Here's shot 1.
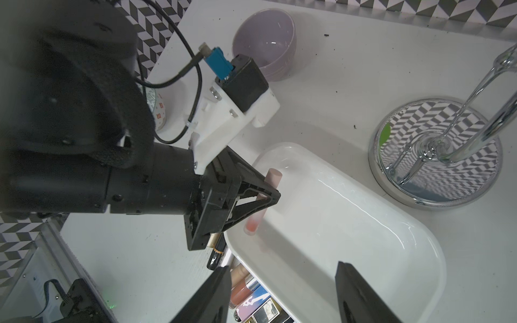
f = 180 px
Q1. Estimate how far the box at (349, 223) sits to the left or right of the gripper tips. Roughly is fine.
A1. 107 millimeters right

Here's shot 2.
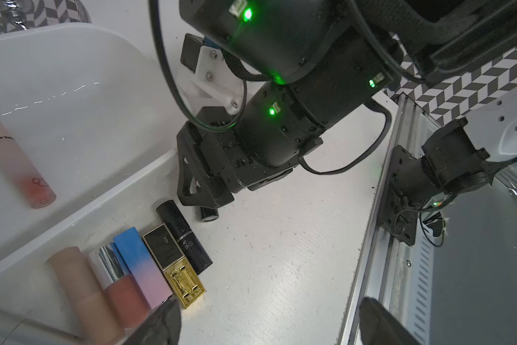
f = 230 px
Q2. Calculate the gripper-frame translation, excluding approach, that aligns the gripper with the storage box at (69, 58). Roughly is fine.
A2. 207 millimeters left, 79 millimeters up

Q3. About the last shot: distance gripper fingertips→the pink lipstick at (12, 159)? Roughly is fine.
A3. 263 millimeters

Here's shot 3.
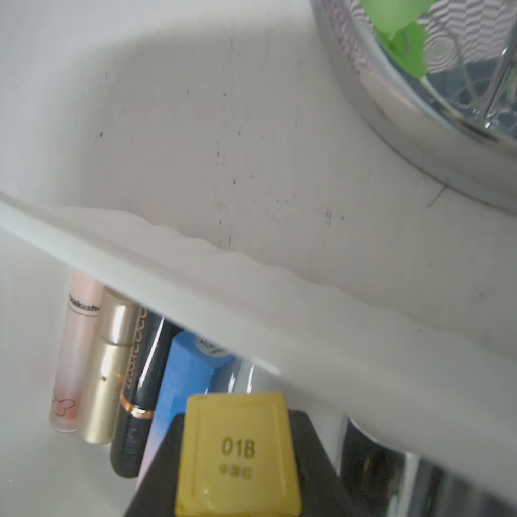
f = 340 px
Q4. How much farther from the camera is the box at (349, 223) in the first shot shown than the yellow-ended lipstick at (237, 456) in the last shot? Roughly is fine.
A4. 197 millimeters

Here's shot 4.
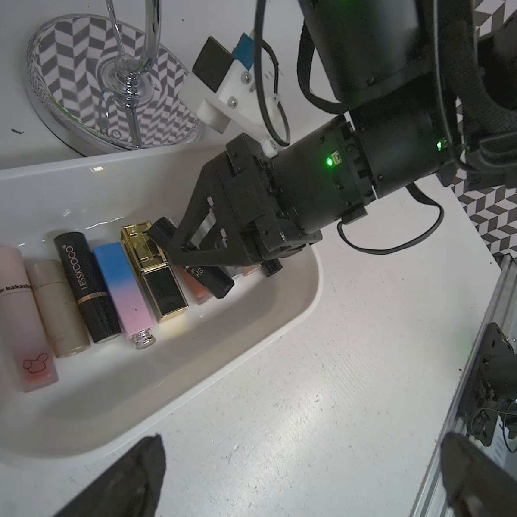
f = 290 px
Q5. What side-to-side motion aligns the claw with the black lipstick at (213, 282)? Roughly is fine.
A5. 64 millimeters left

